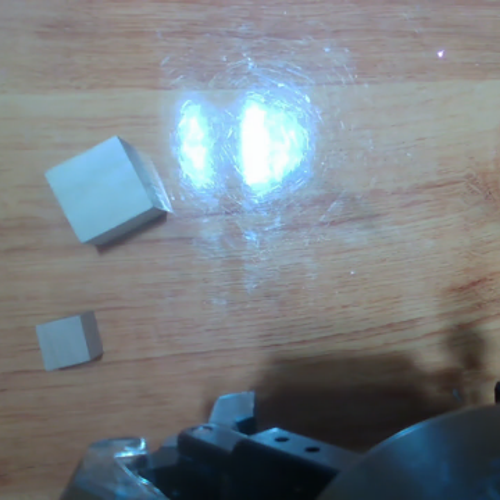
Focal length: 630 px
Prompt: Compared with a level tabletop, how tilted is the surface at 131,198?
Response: about 1 degree

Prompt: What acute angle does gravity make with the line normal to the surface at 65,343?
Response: about 5 degrees

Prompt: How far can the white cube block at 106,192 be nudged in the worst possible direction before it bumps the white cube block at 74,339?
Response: about 0.048 m

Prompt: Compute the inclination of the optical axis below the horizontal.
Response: about 88 degrees

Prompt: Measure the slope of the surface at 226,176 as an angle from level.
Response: about 0 degrees

